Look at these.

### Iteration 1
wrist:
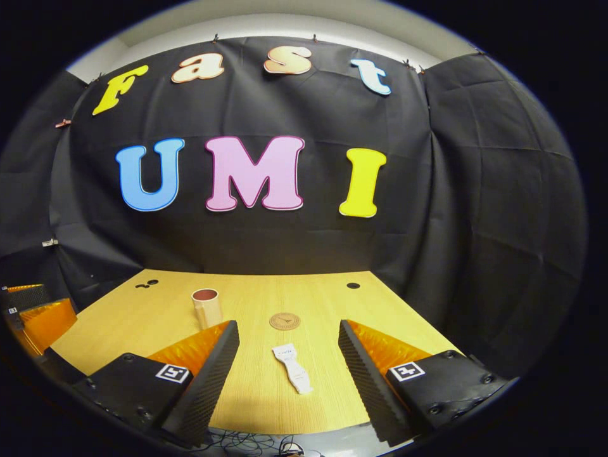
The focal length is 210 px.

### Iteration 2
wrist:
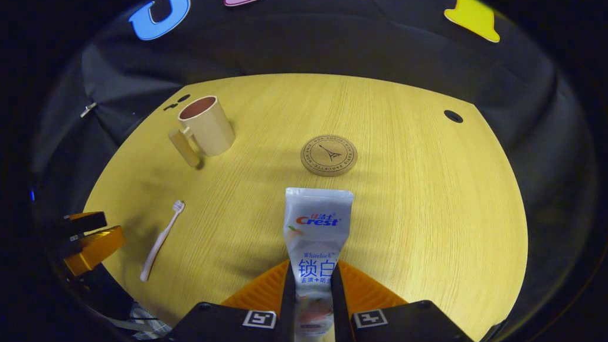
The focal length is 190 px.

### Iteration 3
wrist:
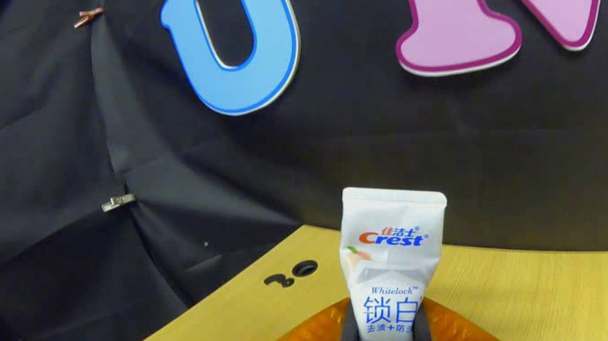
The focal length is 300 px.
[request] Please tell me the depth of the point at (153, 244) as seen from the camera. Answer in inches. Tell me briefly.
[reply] 32.2 inches or so.
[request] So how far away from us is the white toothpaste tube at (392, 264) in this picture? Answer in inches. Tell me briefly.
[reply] It's roughly 4.5 inches from the lens.
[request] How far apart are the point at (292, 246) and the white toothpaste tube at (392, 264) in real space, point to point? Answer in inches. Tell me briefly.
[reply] Straight line: 20.7 inches.
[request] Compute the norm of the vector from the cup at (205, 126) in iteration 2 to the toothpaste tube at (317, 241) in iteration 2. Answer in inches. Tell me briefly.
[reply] About 10.4 inches, straight-line.
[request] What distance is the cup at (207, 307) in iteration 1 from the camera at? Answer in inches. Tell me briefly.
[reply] Around 17.2 inches.
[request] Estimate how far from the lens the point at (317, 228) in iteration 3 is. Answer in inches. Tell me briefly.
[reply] The camera is 26.0 inches from the point at (317, 228) in iteration 3.
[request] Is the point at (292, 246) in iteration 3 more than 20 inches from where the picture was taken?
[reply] yes
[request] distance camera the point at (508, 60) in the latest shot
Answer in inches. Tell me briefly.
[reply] About 7.5 inches.
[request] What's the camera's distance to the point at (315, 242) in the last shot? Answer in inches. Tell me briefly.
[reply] About 23.9 inches from the camera.
